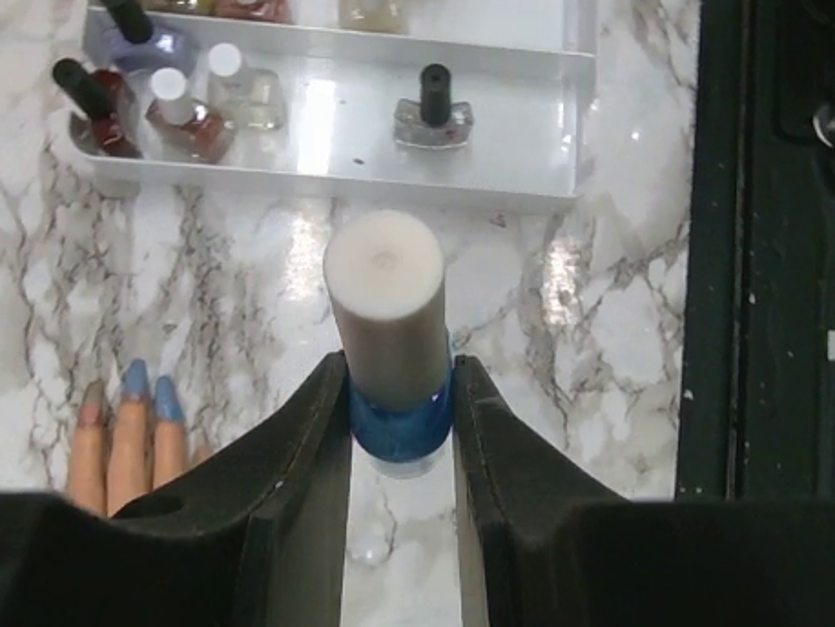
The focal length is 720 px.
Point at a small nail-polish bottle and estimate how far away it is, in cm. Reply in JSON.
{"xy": [427, 123], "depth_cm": 35.8}
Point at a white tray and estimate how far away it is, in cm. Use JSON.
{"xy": [509, 19], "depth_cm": 41.0}
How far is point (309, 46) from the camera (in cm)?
38.1
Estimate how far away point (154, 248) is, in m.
0.374
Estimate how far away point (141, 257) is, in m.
0.373
